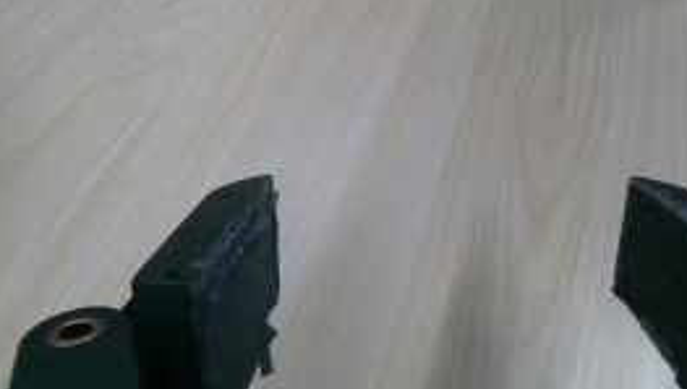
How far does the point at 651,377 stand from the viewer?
0.154 meters

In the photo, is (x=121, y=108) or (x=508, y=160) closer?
(x=508, y=160)

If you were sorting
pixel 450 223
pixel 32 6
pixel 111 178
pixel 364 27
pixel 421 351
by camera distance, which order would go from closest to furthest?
pixel 421 351 < pixel 450 223 < pixel 111 178 < pixel 364 27 < pixel 32 6

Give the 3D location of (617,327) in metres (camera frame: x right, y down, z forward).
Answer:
(0.083, 0.040, 0.164)

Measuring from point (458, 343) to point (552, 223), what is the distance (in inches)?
2.17

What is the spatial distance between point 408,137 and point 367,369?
0.091m

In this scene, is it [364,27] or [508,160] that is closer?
[508,160]

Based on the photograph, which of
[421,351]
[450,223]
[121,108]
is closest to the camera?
[421,351]

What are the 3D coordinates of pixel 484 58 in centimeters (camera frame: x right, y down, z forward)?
(6.2, -5.9, 24.1)

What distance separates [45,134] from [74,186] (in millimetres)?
33

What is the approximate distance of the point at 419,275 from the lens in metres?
0.181

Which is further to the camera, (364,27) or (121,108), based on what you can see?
(364,27)

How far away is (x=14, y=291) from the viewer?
19.0 centimetres

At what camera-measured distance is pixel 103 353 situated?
0.066m

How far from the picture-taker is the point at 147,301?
2.81 inches

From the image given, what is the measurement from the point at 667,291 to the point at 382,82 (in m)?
0.167

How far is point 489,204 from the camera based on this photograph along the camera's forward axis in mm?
194

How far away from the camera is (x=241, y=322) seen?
3.31 inches

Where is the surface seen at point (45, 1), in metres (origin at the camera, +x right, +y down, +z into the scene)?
(-0.144, -0.094, 0.288)

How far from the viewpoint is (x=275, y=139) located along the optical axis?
22.1cm

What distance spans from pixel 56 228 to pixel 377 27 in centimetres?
15.4

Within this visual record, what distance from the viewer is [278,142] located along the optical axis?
220 millimetres
